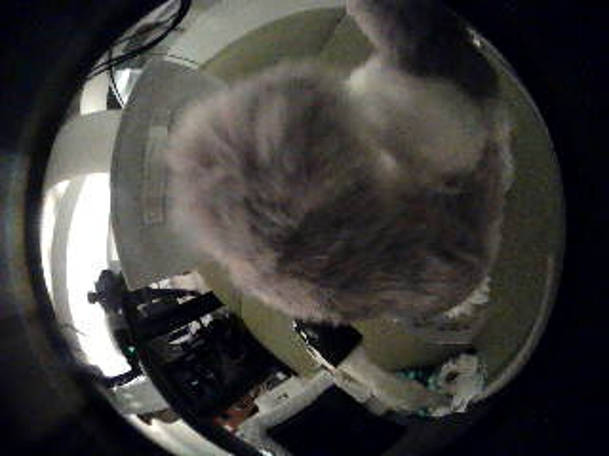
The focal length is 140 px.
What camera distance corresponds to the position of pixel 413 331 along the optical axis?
0.097m

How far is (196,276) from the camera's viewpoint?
1.494 m

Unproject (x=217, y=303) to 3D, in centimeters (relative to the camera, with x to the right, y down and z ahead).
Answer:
(-25.8, 24.5, 36.7)

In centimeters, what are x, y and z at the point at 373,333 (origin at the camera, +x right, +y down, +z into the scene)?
(7.8, 11.9, 11.9)

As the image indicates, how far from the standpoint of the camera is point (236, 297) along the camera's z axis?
24.9 centimetres

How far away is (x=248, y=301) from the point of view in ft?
0.744

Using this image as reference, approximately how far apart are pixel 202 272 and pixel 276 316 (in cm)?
26.9

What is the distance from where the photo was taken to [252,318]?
0.235m

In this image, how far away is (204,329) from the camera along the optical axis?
1.468 feet

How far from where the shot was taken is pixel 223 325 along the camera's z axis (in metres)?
0.504

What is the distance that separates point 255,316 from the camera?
8.86 inches

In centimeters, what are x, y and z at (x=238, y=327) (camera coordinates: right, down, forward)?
(-25.2, 41.9, 46.6)

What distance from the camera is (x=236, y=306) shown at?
0.856 ft
